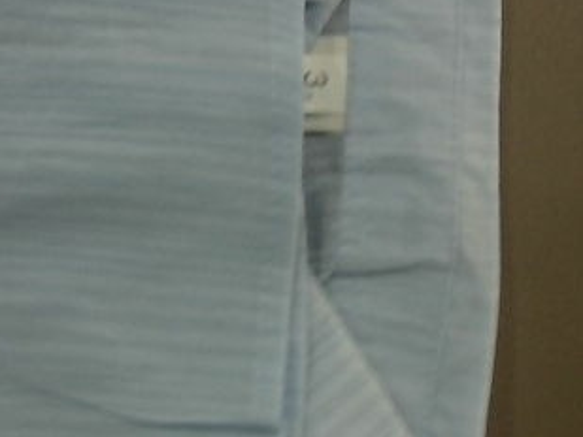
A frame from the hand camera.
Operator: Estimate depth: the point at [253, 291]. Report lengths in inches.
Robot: Depth: 8.4 in.
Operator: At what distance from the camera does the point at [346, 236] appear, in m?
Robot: 0.219 m or so.
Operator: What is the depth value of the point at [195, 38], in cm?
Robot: 21.2 cm or so.
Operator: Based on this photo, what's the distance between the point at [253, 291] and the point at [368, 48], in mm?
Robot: It's about 68 mm.
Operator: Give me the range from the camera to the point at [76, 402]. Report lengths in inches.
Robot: It's 8.3 in away.
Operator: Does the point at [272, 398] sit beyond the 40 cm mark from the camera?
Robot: No.
